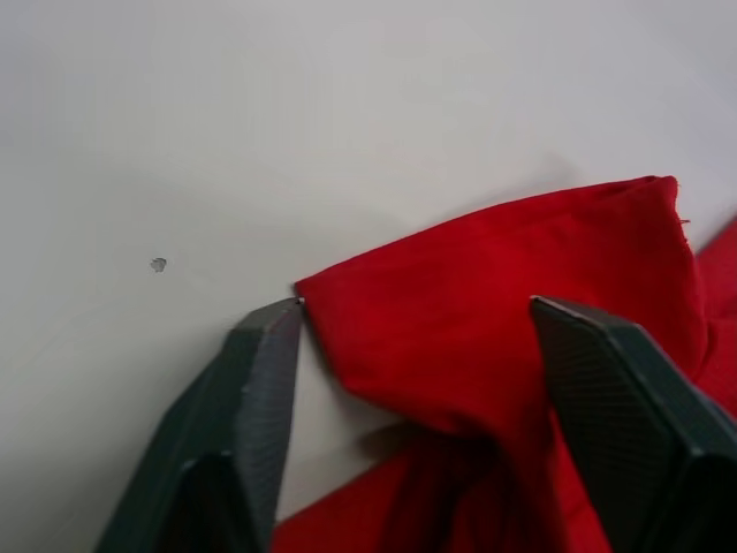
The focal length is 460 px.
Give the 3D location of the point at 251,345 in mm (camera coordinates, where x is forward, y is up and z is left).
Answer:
(74, -11, 19)

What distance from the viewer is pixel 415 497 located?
90 millimetres

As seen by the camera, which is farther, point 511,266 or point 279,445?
point 511,266

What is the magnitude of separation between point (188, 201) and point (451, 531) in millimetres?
88

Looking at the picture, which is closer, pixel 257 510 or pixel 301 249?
pixel 257 510

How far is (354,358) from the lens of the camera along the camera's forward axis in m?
0.097

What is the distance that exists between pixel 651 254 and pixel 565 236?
0.083 ft

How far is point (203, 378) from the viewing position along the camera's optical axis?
67 mm

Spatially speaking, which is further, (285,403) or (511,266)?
(511,266)

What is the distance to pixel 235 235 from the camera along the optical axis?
0.103m

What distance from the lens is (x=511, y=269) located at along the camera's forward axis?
124 millimetres

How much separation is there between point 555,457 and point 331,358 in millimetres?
48

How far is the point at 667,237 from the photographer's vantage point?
0.132 metres

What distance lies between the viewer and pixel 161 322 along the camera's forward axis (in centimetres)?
9.4

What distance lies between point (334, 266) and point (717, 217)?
0.528ft

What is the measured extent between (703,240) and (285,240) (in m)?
0.155

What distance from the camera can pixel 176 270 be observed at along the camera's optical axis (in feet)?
0.319

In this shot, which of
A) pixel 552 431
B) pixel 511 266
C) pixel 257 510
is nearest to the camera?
pixel 257 510

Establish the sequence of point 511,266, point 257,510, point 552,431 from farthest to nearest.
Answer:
point 511,266 → point 552,431 → point 257,510

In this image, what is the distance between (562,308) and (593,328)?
11 millimetres

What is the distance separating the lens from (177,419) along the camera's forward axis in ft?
0.204

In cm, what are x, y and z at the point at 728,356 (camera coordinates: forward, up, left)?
(13.4, -2.4, -10.8)

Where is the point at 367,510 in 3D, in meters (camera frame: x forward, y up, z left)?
(0.089, -0.046, 0.000)
